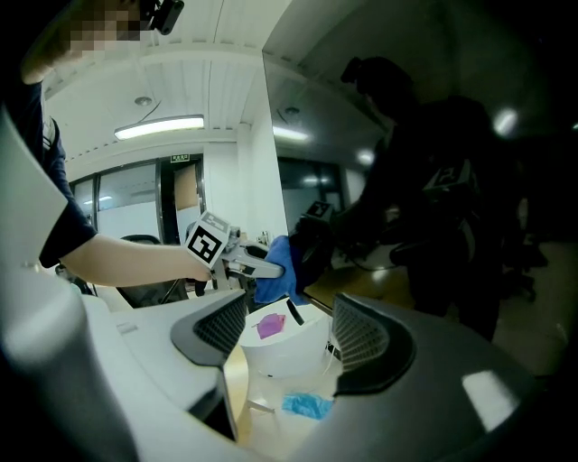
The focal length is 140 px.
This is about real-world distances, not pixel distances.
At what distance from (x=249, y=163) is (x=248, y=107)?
0.90 metres

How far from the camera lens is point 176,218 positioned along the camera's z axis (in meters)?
2.32

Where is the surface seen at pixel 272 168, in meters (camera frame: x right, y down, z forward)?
(-0.195, -0.690, 1.464)

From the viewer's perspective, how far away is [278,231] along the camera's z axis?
1496 mm

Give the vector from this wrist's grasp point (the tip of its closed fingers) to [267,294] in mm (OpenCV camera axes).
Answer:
(-35, 75, 142)

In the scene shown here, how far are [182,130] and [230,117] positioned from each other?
890mm

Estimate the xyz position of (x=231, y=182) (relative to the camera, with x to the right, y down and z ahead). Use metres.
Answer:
(-1.034, -0.830, 2.263)

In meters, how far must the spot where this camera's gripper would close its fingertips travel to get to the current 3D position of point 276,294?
0.16

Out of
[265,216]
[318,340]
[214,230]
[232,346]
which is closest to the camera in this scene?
[232,346]

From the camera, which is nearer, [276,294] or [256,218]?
[276,294]

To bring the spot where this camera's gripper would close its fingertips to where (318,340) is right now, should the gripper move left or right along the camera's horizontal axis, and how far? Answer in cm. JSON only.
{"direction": "right", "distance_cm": 20.7}

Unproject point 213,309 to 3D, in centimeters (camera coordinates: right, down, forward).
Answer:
(-4.1, 4.4, 6.3)

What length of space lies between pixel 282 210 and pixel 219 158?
5.852 feet

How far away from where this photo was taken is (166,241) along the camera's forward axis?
2276 millimetres

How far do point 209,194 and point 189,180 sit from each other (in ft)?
2.47

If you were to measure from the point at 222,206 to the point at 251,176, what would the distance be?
0.72 metres

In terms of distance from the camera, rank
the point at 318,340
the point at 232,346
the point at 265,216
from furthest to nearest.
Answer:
the point at 265,216 → the point at 318,340 → the point at 232,346

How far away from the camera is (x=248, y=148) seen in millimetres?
2098

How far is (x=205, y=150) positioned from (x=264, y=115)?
50.92 inches

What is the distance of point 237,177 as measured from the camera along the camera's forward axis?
2298mm

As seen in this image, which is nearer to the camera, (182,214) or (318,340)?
(318,340)

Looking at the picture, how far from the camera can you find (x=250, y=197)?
7.169 ft

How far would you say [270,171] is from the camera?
1515 mm

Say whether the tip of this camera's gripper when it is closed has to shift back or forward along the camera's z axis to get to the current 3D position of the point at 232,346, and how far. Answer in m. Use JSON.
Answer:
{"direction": "back", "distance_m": 0.038}

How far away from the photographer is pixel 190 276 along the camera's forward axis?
0.24 m

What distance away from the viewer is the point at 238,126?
199.8 centimetres

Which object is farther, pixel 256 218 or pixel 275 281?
pixel 256 218
